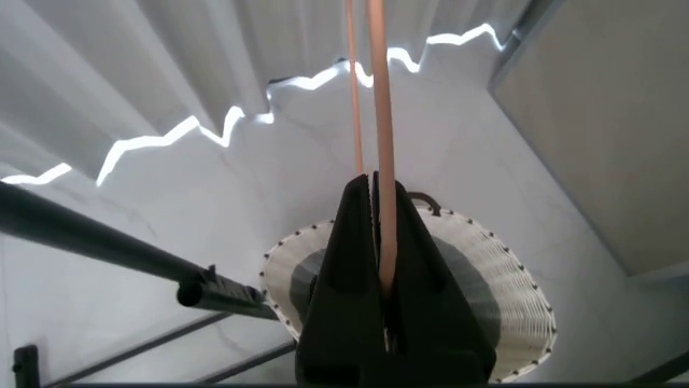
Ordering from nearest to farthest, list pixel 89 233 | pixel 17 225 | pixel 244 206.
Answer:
pixel 17 225
pixel 89 233
pixel 244 206

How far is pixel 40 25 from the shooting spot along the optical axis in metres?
0.722

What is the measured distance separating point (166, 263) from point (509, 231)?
1.075m

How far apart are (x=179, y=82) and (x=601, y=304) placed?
140.4cm

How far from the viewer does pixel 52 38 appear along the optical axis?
754 mm

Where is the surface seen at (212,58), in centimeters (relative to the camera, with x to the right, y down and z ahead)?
(-34.9, -36.4, 93.4)

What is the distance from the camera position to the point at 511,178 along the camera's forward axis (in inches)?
46.26

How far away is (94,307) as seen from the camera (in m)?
1.006

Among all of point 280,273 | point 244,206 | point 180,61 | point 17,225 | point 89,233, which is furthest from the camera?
point 244,206

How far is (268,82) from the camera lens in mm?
1161

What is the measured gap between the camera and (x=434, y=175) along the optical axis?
1.177 m

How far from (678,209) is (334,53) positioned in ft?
3.538

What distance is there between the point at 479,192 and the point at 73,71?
3.949 feet

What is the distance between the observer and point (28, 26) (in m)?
0.719

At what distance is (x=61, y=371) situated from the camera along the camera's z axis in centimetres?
94.7

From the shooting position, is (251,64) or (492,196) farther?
(492,196)

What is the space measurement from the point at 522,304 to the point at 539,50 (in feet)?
2.741

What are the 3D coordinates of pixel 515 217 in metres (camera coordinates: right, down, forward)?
(0.566, 0.077, 1.129)

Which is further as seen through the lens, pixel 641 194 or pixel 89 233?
pixel 641 194

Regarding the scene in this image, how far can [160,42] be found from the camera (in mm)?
809

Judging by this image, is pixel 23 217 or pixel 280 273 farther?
pixel 280 273

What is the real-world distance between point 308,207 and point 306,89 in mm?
448

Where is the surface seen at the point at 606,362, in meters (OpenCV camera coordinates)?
(0.769, 0.491, 0.992)
